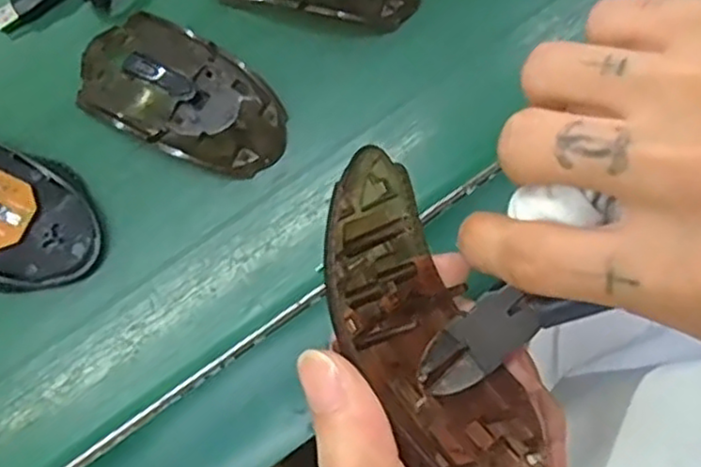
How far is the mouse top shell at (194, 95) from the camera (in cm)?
34.9
